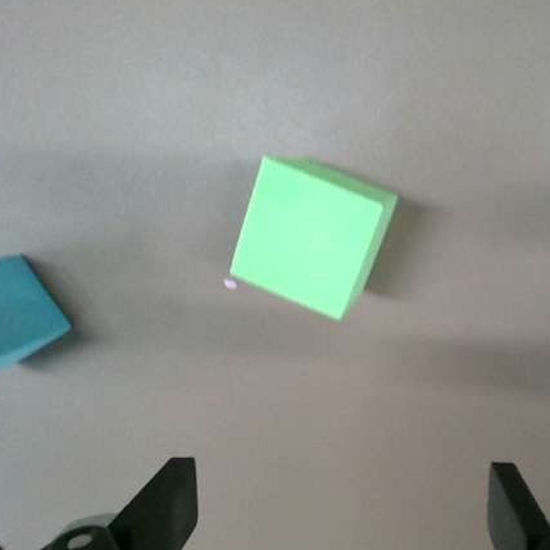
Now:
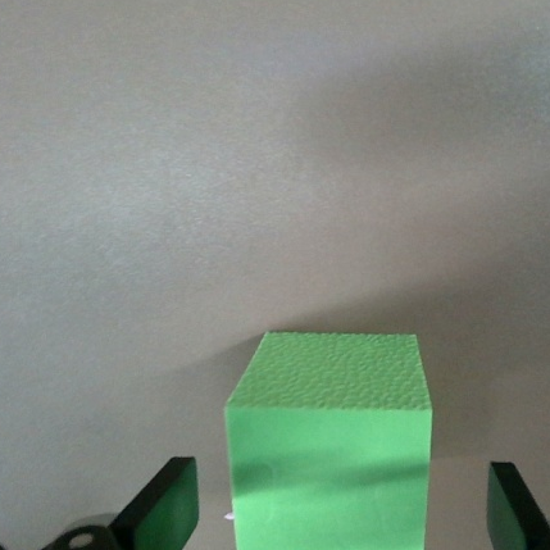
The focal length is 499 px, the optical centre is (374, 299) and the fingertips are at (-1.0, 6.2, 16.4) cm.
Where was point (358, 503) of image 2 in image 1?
[317, 248]
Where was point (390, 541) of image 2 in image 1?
[326, 283]
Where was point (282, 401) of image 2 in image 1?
[296, 167]
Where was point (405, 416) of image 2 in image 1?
[364, 203]
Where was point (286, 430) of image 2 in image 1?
[292, 186]
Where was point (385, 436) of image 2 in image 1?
[347, 212]
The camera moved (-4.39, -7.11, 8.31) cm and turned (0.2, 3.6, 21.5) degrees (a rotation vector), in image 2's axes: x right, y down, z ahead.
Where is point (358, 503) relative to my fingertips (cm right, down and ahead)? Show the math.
Same point in image 1: (317, 248)
Lens distortion: small
Corrected for the turn = (317, 248) rotated by (-0.2, -3.6, -21.5) degrees = (271, 280)
Parallax in y = 280 - 503 = -223 px
Pixels from centre = 280 - 299 = -19 px
Depth = (focal length * move down - pixels from centre * move ahead) / parallax = (499 * (-7.11) - (-19) * 8.31) / (-223) = (-3547.89 - (-157.89)) / (-223) = -3390 / (-223) = 15.2 cm
Right of the camera = (x - centre x) * depth / focal length = (358 - 374) * 15.2 / 499 = -0.5 cm
Down from the camera = (y - centre y) * depth / focal length = (503 - 299) * 15.2 / 499 = 6.2 cm
From the fingertips = (right, down, depth) - fingertips = (-0.5, 6.2, 15.2) - (-1.0, 6.2, 16.4) = (0.5, 0.0, -1.2) cm
Between the fingers? yes
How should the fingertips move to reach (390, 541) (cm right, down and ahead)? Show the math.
Same point in image 1: (326, 283)
Lens distortion: small
Corrected for the turn = (326, 283) rotated by (-0.2, -3.6, -21.5) degrees = (293, 309)
Parallax in y = 309 - 541 = -232 px
Pixels from centre = 309 - 299 = 10 px
Depth = (focal length * move down - pixels from centre * move ahead) / parallax = (499 * (-7.11) - 10 * 8.31) / (-232) = (-3547.89 - 83.1) / (-232) = -3630.99 / (-232) = 15.7 cm
Right of the camera = (x - centre x) * depth / focal length = (390 - 374) * 15.7 / 499 = 0.5 cm
Down from the camera = (y - centre y) * depth / focal length = (541 - 299) * 15.7 / 499 = 7.6 cm
From the fingertips = (right, down, depth) - fingertips = (0.5, 7.6, 15.7) - (-1.0, 6.2, 16.4) = (1.5, 1.4, -0.7) cm
Between the fingers? maybe
